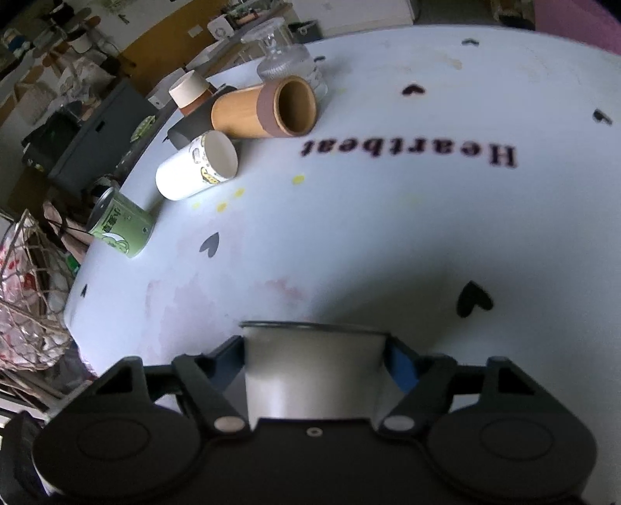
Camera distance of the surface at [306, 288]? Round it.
about 22 centimetres
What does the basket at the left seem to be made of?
Woven wicker or similar strands
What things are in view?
A gripper, a white table, several cups, a green can, a clear glass or plastic container, a woven basket and background clutter are in view.
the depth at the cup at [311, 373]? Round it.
about 11 centimetres
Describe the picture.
A black gripper holds a pale cup over a white table marked with dark hearts and the word "Heartbeat", with several cups and containers near the far edge and a cluttered room behind.
